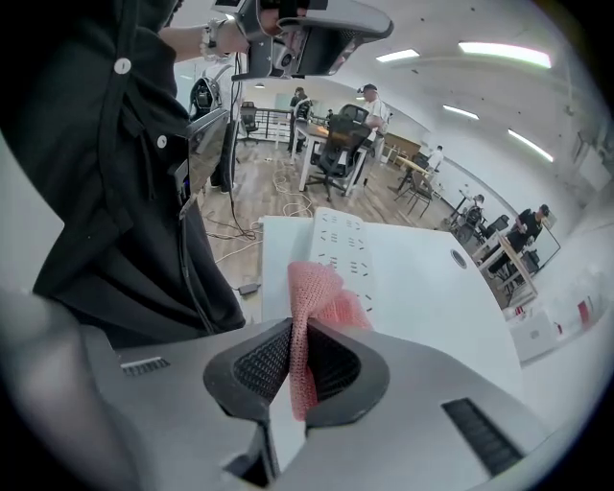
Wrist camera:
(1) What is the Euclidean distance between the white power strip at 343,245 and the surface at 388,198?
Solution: About 2926 mm
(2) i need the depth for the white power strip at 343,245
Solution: About 190 mm
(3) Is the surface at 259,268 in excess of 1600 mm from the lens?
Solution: No
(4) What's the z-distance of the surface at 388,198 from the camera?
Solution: About 2493 mm
